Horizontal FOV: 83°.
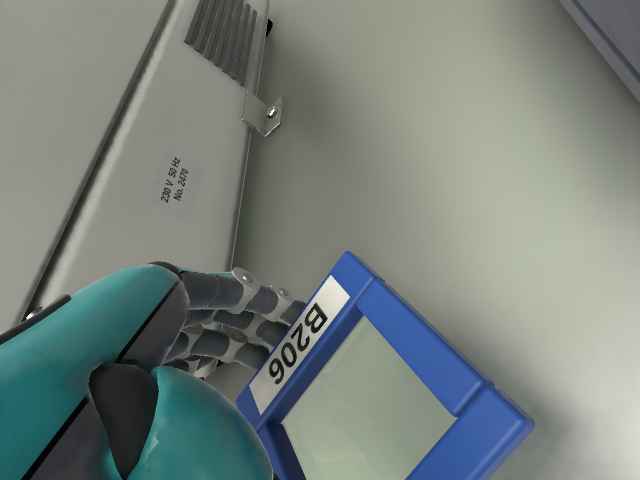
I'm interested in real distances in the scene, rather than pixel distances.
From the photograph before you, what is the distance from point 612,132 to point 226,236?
0.209m

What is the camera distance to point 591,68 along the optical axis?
5.28 inches

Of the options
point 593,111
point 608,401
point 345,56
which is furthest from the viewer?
point 345,56

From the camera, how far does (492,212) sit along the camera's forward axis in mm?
140

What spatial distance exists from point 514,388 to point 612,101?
0.335ft

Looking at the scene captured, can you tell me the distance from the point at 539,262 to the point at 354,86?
182mm

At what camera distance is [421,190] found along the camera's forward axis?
0.559 feet

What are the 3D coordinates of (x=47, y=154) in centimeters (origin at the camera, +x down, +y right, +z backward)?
(-4.4, -13.9, -18.6)

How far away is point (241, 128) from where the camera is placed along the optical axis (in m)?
0.308

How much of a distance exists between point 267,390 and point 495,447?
7.3 centimetres

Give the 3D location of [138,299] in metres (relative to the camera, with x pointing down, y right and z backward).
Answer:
(0.011, -0.034, -0.067)

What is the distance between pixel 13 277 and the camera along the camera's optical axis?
0.155 m

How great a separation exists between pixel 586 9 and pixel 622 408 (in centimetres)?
11.0

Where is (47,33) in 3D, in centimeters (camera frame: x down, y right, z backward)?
(-12.1, -16.0, -21.3)

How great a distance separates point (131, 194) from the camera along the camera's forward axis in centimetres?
21.0

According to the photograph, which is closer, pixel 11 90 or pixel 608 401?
pixel 608 401

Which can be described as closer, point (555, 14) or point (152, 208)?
point (555, 14)

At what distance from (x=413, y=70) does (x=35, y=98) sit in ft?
0.683

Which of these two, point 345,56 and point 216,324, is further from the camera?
point 345,56

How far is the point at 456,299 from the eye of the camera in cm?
13.6

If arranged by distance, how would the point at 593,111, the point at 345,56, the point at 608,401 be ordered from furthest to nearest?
1. the point at 345,56
2. the point at 593,111
3. the point at 608,401

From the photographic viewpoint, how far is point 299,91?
31.9cm

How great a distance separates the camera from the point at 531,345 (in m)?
0.113
